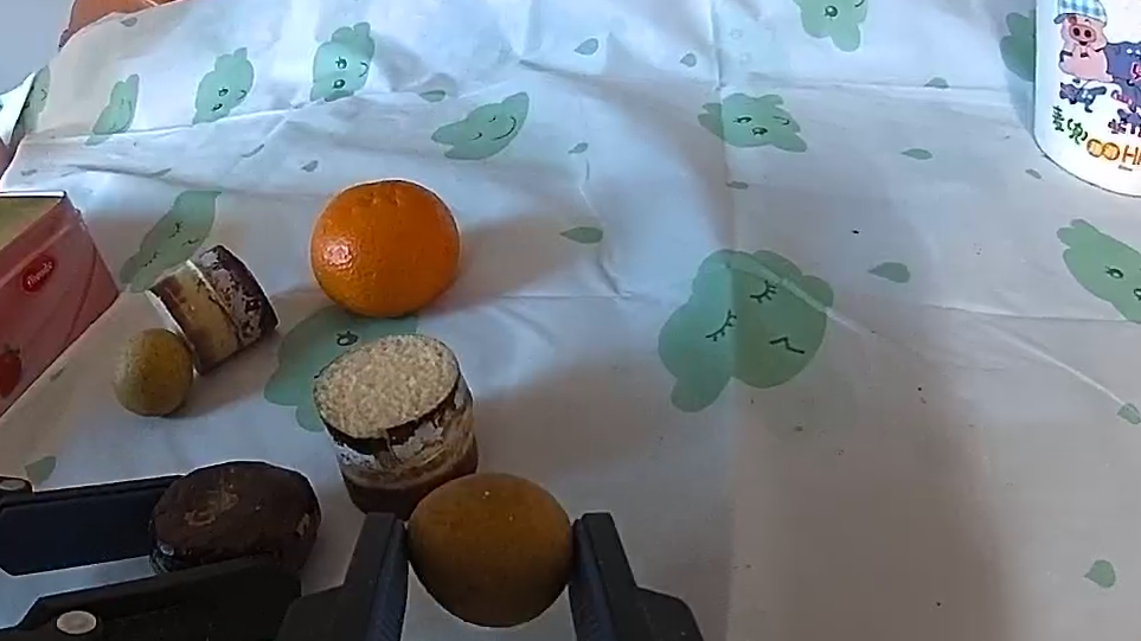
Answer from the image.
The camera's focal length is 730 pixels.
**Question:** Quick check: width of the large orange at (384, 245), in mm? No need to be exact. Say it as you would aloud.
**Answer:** forty-six millimetres

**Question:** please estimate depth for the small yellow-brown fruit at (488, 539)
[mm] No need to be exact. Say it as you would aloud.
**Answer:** one hundred nine millimetres

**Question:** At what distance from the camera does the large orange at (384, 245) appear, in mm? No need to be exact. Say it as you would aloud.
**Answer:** two hundred twelve millimetres

